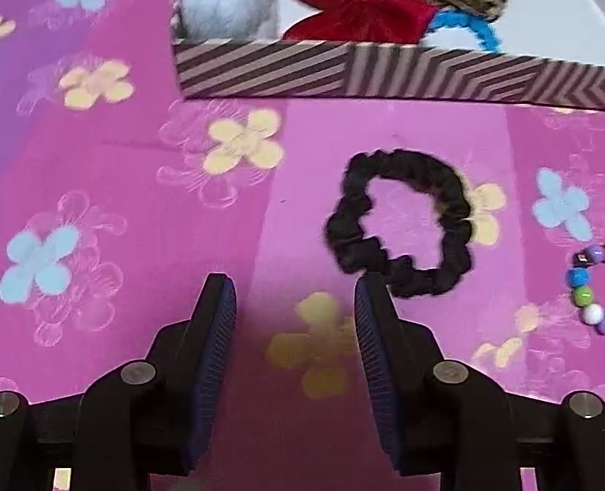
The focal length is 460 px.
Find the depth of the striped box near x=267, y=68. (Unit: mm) 195
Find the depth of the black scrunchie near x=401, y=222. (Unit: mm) 194
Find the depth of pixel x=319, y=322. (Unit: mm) 174
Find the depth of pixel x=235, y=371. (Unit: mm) 164
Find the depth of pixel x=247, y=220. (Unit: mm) 189
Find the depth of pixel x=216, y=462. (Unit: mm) 149
